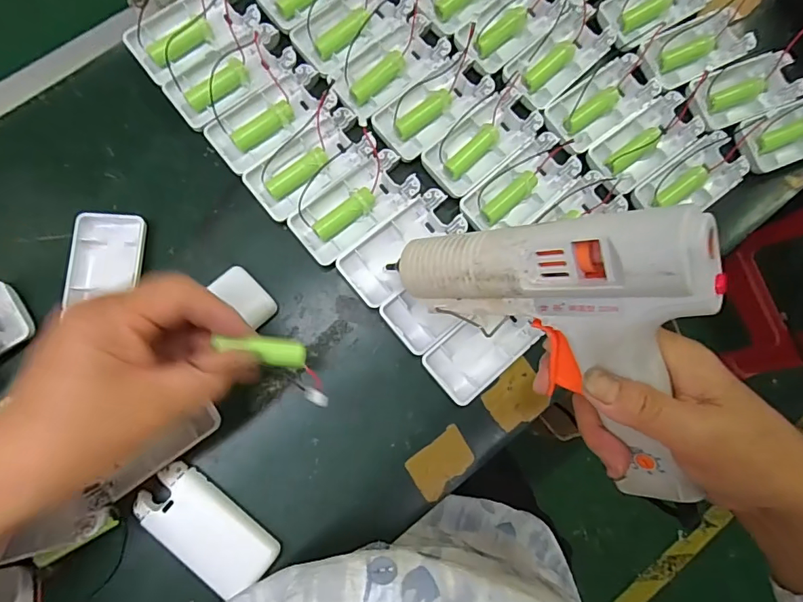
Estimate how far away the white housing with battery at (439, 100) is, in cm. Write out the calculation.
Edges: (390, 148), (489, 76)
Actual span ≈ 9.3 cm
Apparent span = √((489 - 390)² + (148 - 76)²) = 122 px
Focal length ≈ 470 px
Distance from the camera = focal length · actual span / apparent span = 470 · 9.3 / 122 = 35.8 cm
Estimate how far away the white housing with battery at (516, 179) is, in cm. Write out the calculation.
Edges: (481, 230), (572, 156)
Actual span ≈ 8.8 cm
Apparent span = √((572 - 481)² + (230 - 156)²) = 117 px
Distance from the camera = focal length · actual span / apparent span = 470 · 8.8 / 117 = 35.4 cm
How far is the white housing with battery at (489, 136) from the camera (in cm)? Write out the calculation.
Edges: (446, 192), (538, 112)
Actual span ≈ 9.2 cm
Apparent span = √((538 - 446)² + (192 - 112)²) = 122 px
Distance from the camera = focal length · actual span / apparent span = 470 · 9.2 / 122 = 35.4 cm
